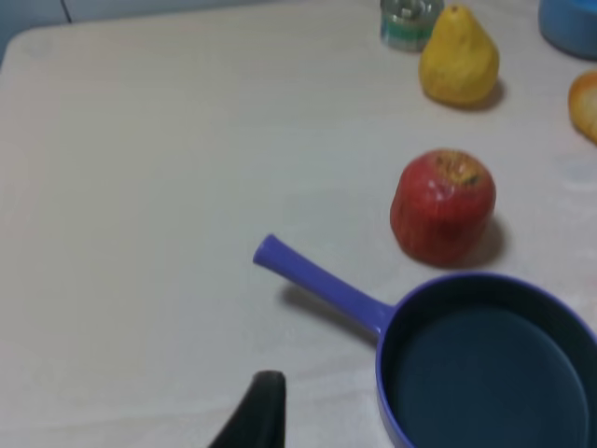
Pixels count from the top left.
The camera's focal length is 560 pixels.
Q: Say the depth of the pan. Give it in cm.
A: Close to 37.1 centimeters.
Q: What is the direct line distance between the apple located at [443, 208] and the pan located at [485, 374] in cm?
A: Somewhere around 11.2 centimeters.
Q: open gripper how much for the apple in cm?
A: Probably around 6.6 centimeters.
